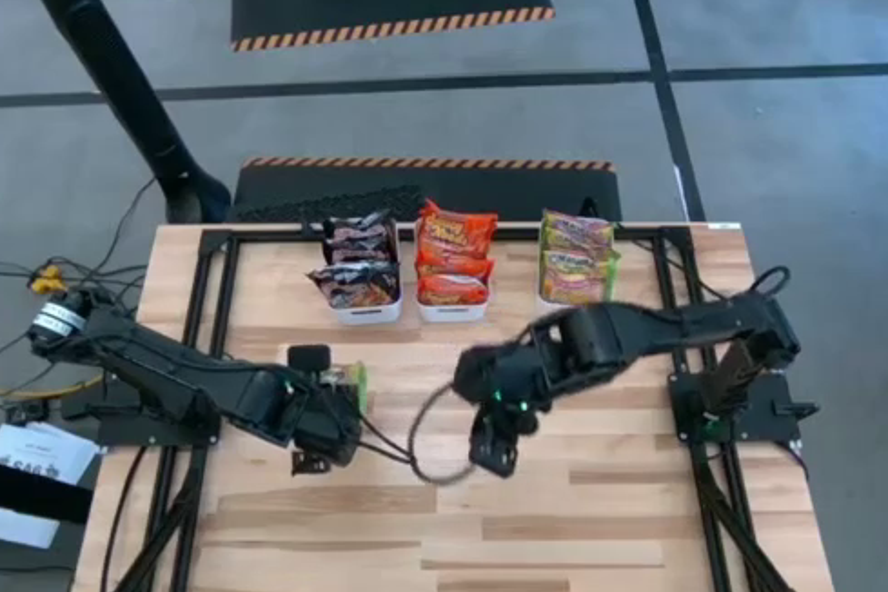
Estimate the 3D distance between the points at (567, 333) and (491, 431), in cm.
15.6
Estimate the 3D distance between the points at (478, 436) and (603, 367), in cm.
17.6
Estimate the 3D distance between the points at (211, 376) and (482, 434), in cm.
31.4
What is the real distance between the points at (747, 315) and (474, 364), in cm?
29.2
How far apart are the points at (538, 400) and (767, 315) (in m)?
0.257
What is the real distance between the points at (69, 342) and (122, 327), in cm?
6.0
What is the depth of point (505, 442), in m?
0.668
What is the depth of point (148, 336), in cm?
64.6
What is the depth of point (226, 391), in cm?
65.0
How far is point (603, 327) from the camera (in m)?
0.568
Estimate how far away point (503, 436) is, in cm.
67.0
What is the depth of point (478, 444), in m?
0.656
